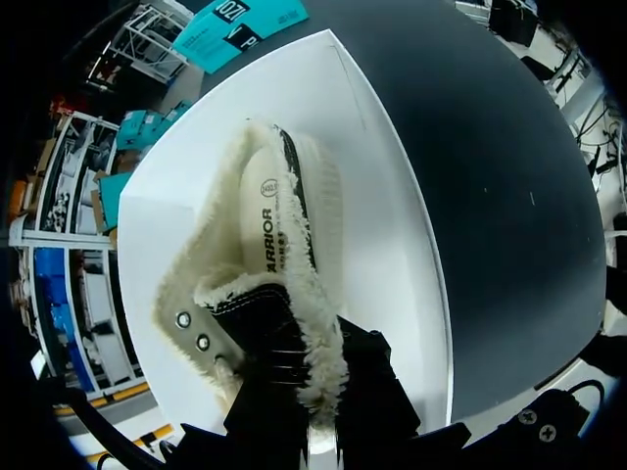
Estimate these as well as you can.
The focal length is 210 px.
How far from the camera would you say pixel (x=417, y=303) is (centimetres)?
18.4
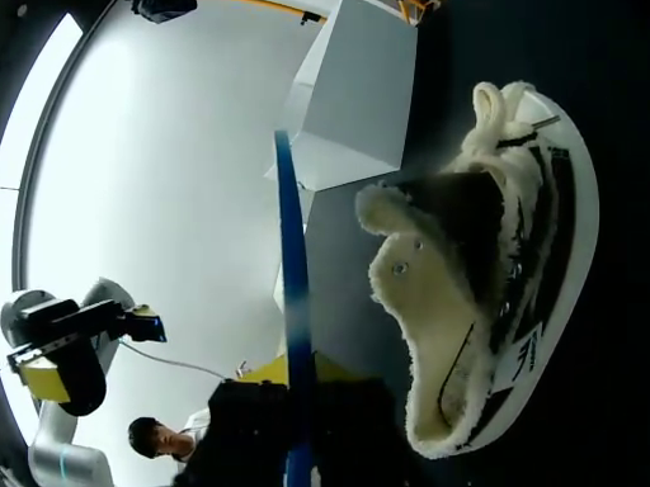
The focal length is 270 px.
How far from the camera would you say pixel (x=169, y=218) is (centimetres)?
121.1
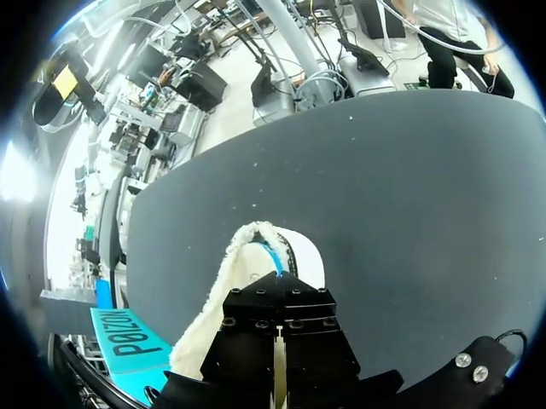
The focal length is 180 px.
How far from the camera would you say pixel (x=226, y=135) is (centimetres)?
148.5
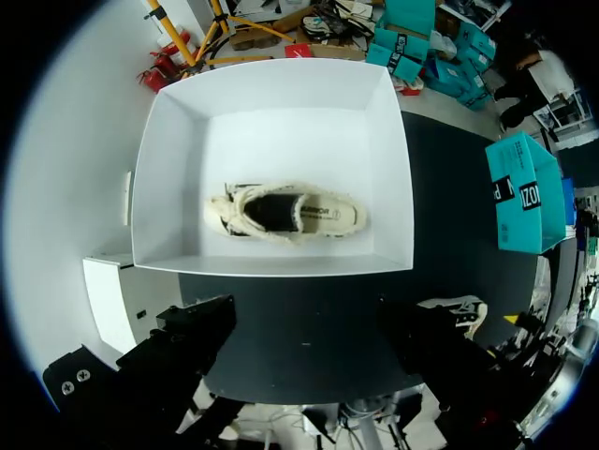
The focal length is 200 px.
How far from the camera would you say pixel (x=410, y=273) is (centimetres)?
34.5
